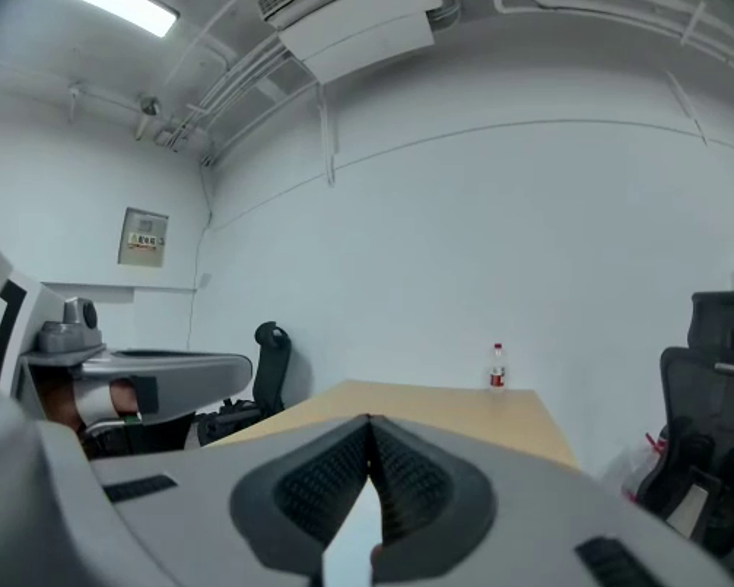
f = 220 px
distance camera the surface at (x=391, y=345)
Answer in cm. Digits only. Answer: 114.4
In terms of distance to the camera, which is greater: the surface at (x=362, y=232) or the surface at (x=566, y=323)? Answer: surface at (x=362, y=232)
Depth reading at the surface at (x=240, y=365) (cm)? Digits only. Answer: 13.2
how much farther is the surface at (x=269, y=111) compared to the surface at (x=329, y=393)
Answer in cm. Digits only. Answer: 61.8
